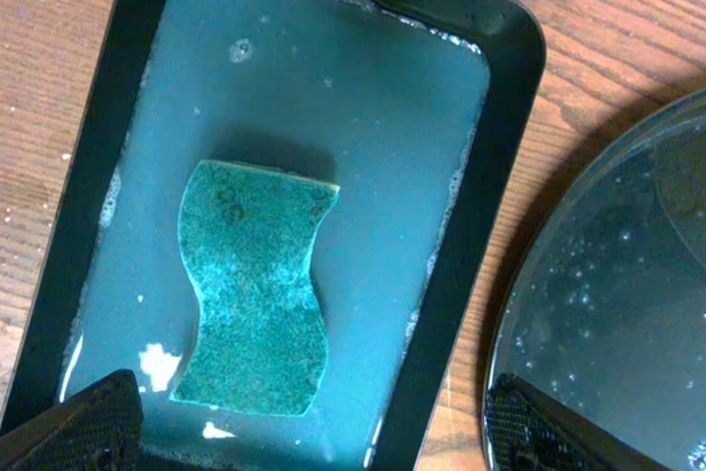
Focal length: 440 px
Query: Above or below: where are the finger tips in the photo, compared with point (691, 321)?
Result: below
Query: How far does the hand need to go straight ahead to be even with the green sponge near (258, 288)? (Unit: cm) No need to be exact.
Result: 10cm
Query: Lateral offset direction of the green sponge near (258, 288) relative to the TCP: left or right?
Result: left
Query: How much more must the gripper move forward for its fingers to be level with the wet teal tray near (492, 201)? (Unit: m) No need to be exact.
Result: 0.14m
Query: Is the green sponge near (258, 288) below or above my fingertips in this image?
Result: above
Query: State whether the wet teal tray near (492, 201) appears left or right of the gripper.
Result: right
